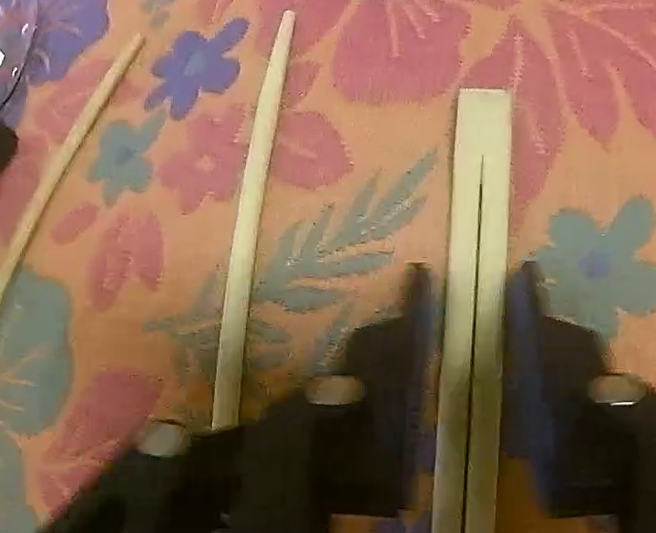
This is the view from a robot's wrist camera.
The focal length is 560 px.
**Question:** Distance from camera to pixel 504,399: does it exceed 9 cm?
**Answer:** yes

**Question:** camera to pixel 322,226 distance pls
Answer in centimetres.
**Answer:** about 14.3 cm

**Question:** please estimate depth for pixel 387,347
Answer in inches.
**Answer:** about 3.9 in

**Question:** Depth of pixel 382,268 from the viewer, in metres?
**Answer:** about 0.136 m

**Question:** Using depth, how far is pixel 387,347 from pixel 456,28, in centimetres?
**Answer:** about 9.7 cm

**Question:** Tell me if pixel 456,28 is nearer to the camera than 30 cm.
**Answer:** yes

